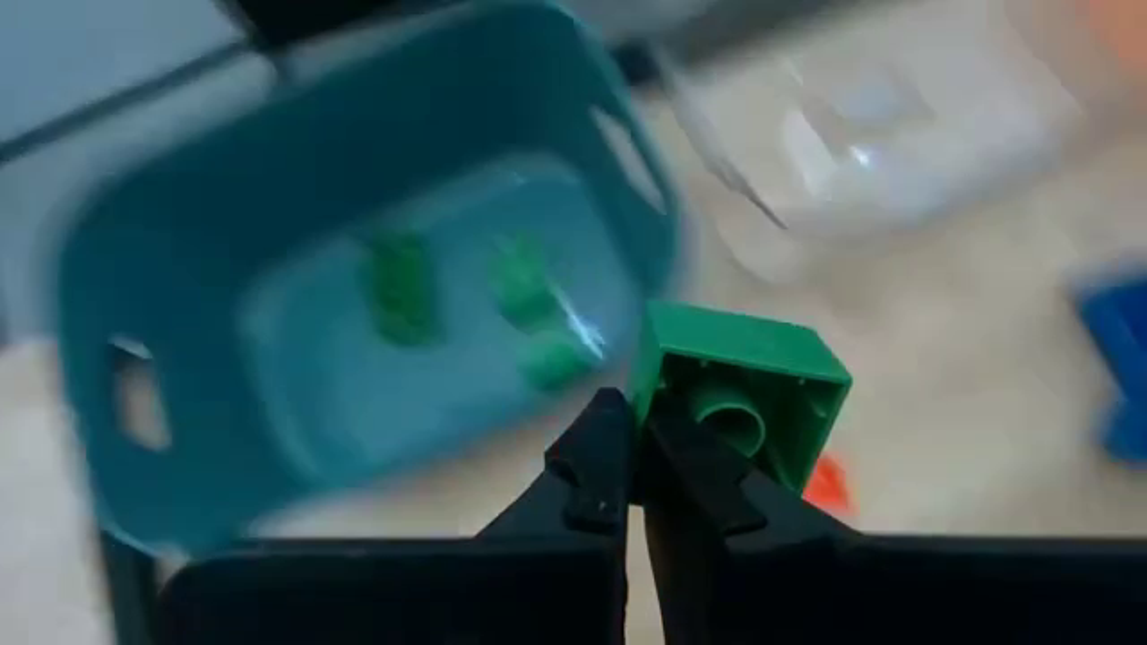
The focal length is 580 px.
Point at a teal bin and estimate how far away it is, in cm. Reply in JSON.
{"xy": [380, 260], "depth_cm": 35.8}
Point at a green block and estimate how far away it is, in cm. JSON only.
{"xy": [791, 391], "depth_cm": 9.8}
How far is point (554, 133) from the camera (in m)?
0.350
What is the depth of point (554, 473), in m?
0.075
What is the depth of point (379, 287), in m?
0.354
